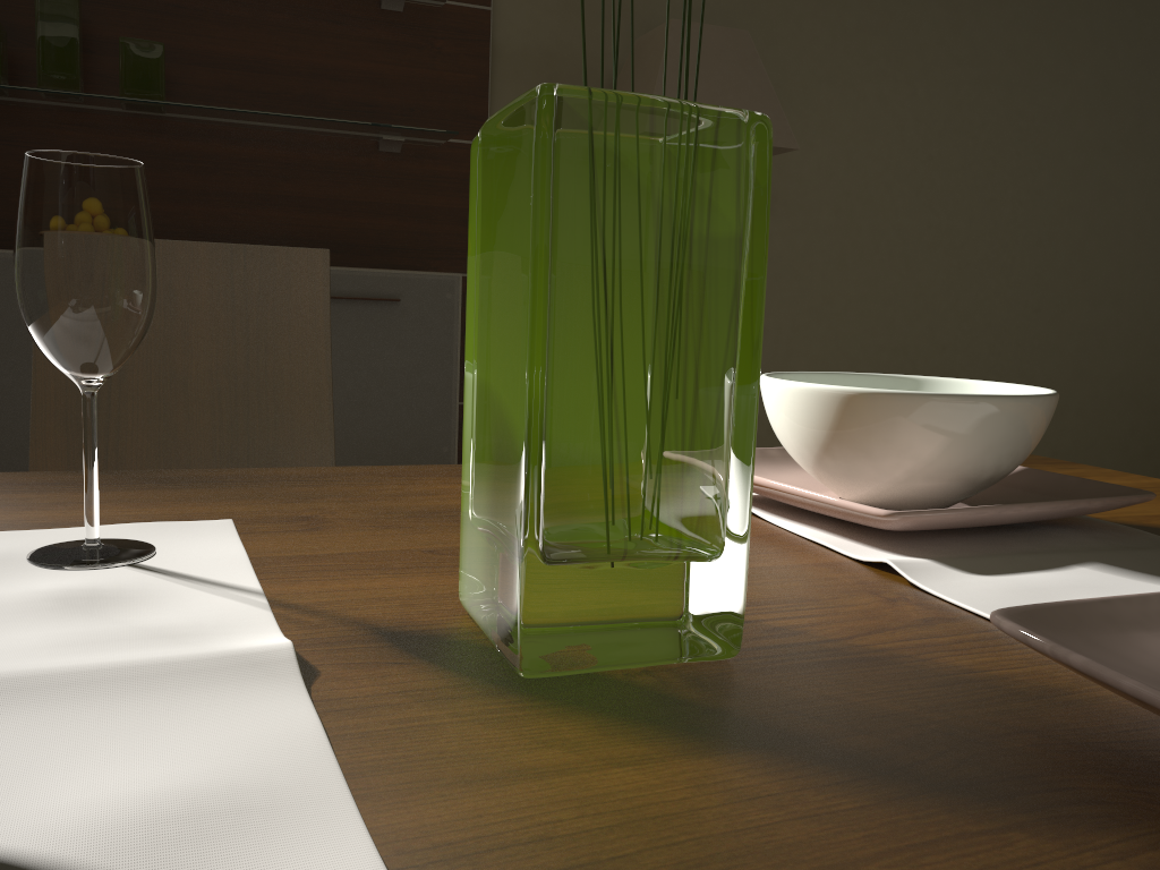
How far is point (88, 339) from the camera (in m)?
0.55
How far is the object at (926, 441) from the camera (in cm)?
83.3
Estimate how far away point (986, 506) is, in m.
0.82
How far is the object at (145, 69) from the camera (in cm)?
264.2
